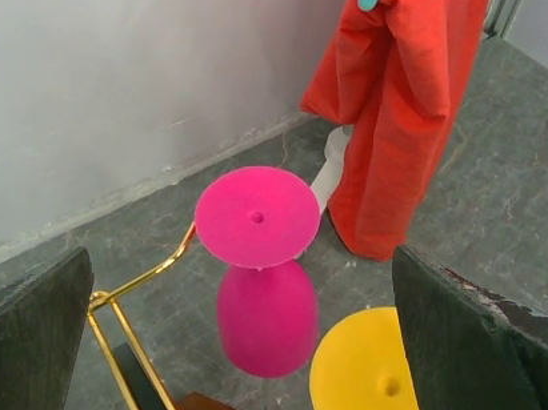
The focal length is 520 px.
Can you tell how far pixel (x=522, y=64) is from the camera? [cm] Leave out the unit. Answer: 81.1
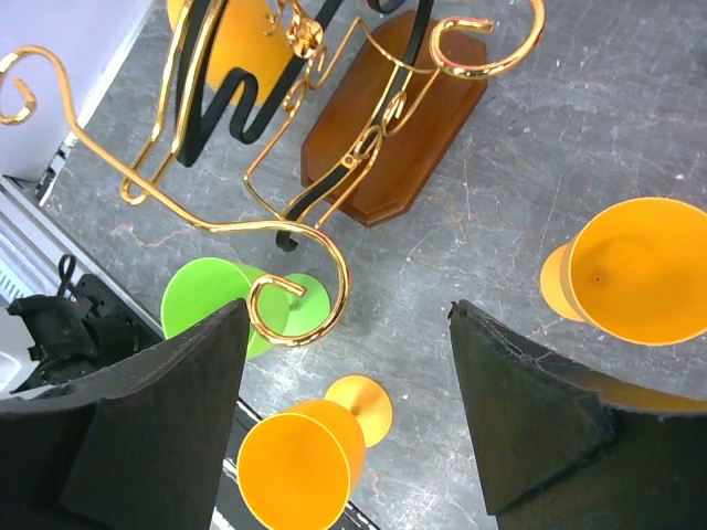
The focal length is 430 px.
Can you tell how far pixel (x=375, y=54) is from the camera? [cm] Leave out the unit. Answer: 45.7
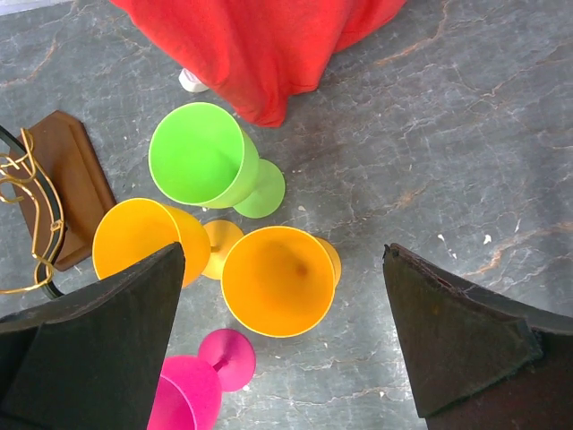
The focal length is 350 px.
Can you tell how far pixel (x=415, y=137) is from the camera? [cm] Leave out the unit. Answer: 40.2
